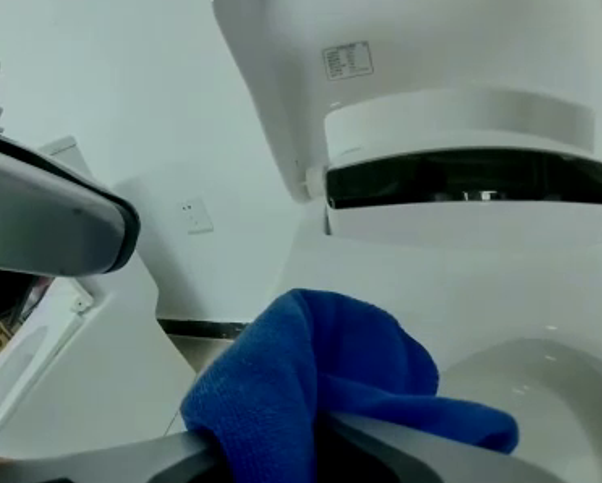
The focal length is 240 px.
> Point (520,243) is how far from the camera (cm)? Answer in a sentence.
In camera coordinates, point (520,243) has a depth of 15.4 cm.
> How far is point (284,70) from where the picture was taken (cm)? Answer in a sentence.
The distance from the camera to point (284,70) is 24.9 cm.
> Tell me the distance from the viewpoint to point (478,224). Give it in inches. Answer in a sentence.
Point (478,224) sits 6.5 in from the camera.
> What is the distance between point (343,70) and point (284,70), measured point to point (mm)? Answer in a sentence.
Point (343,70) and point (284,70) sit about 63 mm from each other.
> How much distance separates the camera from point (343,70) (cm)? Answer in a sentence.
Point (343,70) has a depth from the camera of 23.9 cm.
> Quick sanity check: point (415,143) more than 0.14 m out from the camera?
yes
